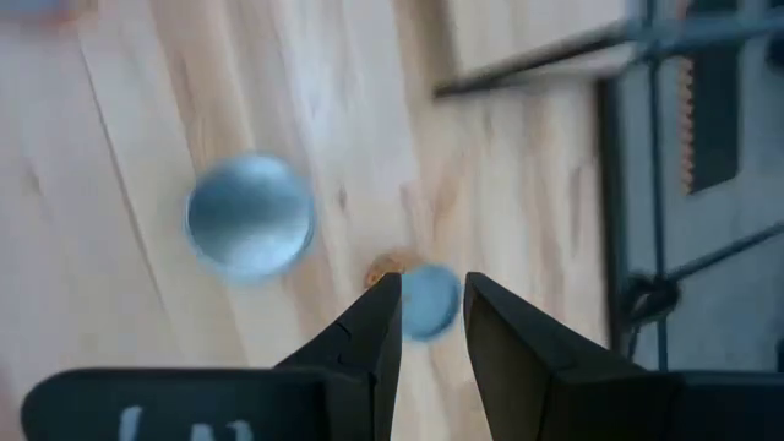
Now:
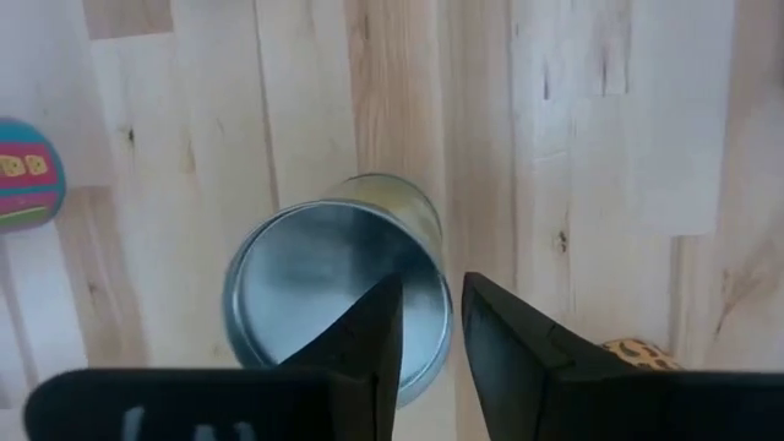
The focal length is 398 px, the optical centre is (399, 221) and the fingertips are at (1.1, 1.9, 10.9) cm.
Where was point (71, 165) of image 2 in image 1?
out of view
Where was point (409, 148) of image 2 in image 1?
[231, 153]
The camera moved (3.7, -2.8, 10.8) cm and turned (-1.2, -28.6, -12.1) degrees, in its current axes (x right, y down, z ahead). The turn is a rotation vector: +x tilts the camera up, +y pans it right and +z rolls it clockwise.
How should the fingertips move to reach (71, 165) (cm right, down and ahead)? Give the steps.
Same point in image 1: out of view, so can't triangulate
Depth by eye ~ 21.7 cm
Right of the camera ~ -18.2 cm
Down from the camera ~ -3.1 cm
From the fingertips = (right, down, depth) - fingertips = (-18.2, -3.1, 21.7) - (1.1, 1.9, 10.9) = (-19.3, -5.0, 10.8) cm
Would the fingertips close on that exact spot? no
